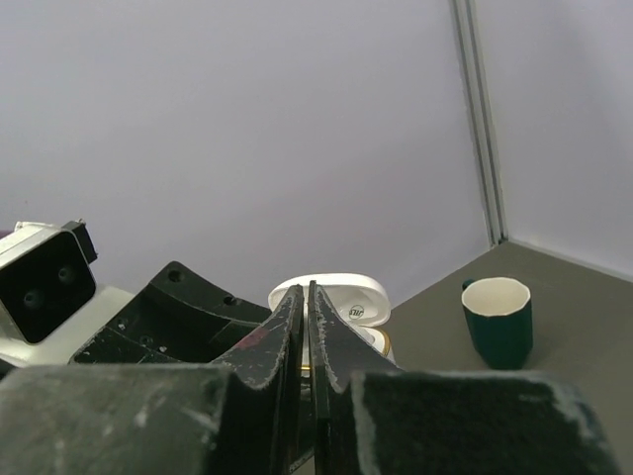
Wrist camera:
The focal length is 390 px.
Work out which of the surface at (282, 261) and the surface at (88, 146) is closer to the camera.
Should be the surface at (88, 146).
If I'm looking through this camera, how far away is the surface at (107, 160) (inches)?
That's 21.1 in.
Tell me the distance from the camera to the surface at (166, 76). Give it in inches.
I'd estimate 21.1 in.
Please determine whether the surface at (316, 362) is closer to the camera than the surface at (416, 29). Write 1 for yes and 0 for no.
1
